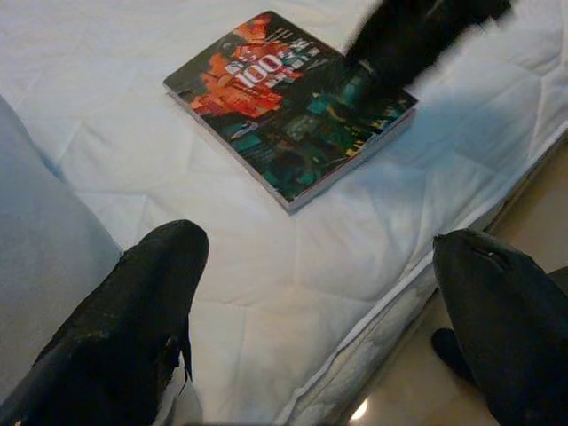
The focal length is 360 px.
please estimate depth for the book @ (288, 98)
Options: 114 mm | 66 mm | 196 mm | 337 mm
Answer: 337 mm
How far into the scene is the spot at (295, 253), counting from the camera?
Options: 91 mm | 159 mm | 278 mm | 487 mm
Answer: 278 mm
Which has the larger distance to the camera, the spot at (461, 189) or the spot at (35, 46)?
Options: the spot at (461, 189) | the spot at (35, 46)
Answer: the spot at (35, 46)
Please report the distance between the lens and the spot at (245, 115).
Options: 816 mm | 334 mm | 522 mm | 213 mm
Answer: 334 mm
How far does the spot at (91, 116) lie from the point of view of this shot?
Options: 1762 mm | 3841 mm | 371 mm | 808 mm
Answer: 371 mm
If I'm looking through this camera, how far away is the spot at (412, 163)?
Options: 215 mm | 97 mm | 144 mm | 322 mm
Answer: 322 mm
At what distance from the camera does the spot at (514, 319) appear?
Options: 69 mm | 34 mm | 9 mm | 17 mm
Answer: 69 mm
